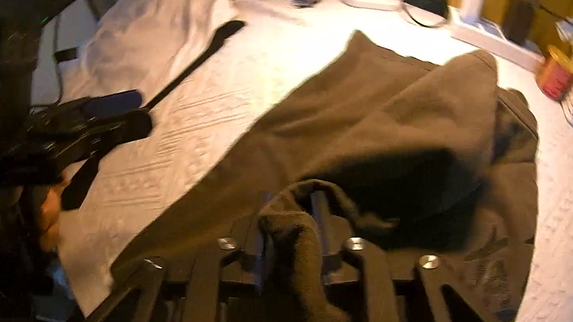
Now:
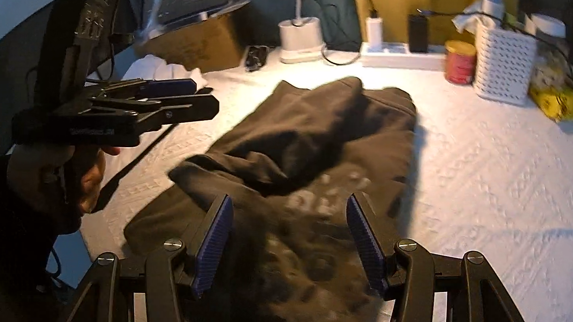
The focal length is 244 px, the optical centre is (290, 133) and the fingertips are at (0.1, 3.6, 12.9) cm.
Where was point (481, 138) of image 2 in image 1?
out of view
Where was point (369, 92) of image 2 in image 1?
[502, 93]
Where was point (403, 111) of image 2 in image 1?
[531, 132]
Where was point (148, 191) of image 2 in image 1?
[143, 192]
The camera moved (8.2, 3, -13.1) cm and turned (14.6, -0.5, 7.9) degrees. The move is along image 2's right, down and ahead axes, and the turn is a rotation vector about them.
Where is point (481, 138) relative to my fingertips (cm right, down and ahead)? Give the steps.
Match in image 1: out of view, so can't triangulate
Depth by eye ≈ 23.6 cm
Right of the camera ≈ 23.7 cm
Down from the camera ≈ 0.6 cm
From the fingertips = (right, down, depth) − fingertips = (23.7, 0.6, 23.6) − (0.1, 3.6, 12.9) = (23.6, -3.0, 10.7) cm
If I closed now, would that point be between the fingertips? no
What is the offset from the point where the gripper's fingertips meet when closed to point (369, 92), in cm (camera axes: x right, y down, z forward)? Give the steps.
Match in image 1: (502, 93)
Lens distortion: too large to triangulate
Depth by eye ≈ 29.5 cm
Right of the camera ≈ 10.0 cm
Down from the camera ≈ -5.3 cm
From the fingertips = (right, down, depth) − fingertips = (10.0, -5.3, 29.5) − (0.1, 3.6, 12.9) = (9.9, -8.9, 16.6) cm
If I closed now, would that point be between the fingertips? no
